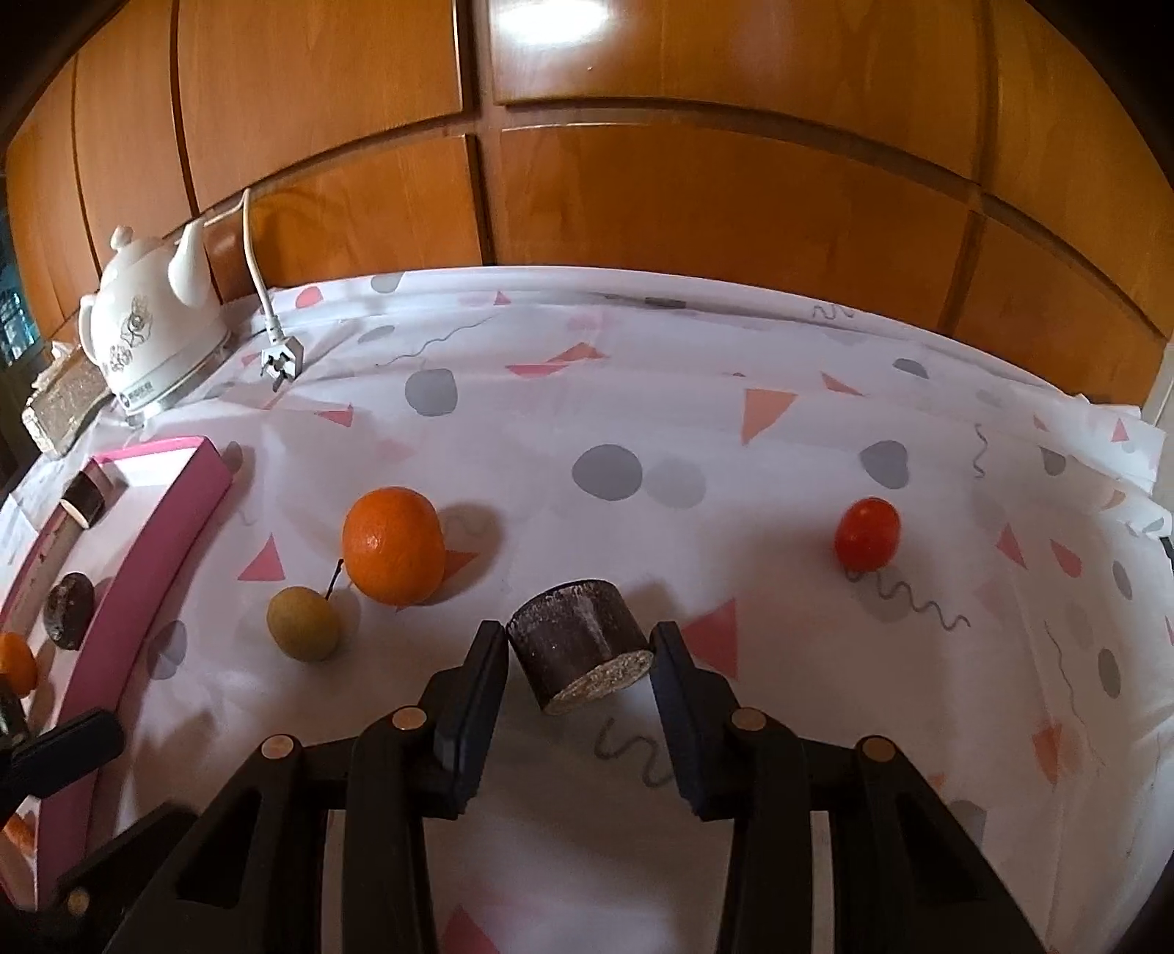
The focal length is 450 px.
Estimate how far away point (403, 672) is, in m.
0.136
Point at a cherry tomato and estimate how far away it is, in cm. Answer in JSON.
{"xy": [870, 525], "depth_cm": 14.7}
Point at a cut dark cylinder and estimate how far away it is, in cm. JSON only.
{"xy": [577, 641], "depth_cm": 10.6}
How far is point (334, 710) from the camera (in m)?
0.124
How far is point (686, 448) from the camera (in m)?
0.204
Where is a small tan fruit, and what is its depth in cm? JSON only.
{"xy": [303, 624], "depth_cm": 12.7}
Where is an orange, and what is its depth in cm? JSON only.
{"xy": [393, 541], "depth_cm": 13.4}
